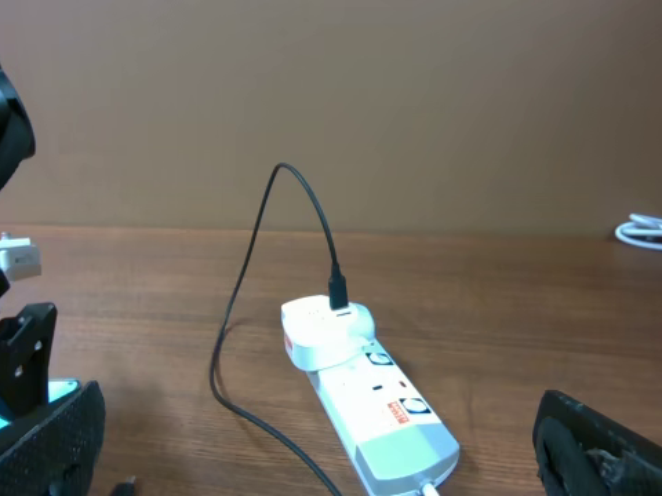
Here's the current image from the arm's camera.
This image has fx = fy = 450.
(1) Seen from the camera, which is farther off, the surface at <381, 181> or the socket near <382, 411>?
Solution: surface at <381, 181>
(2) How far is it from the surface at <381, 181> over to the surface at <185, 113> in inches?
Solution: 11.0
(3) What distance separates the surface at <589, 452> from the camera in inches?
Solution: 3.1
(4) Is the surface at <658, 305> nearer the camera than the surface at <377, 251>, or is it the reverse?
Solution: surface at <658, 305>
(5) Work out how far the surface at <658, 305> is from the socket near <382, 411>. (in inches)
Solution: 13.5
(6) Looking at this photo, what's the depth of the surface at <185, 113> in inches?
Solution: 23.3
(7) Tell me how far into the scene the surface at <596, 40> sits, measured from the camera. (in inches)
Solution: 20.2
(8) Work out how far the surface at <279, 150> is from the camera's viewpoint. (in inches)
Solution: 23.8
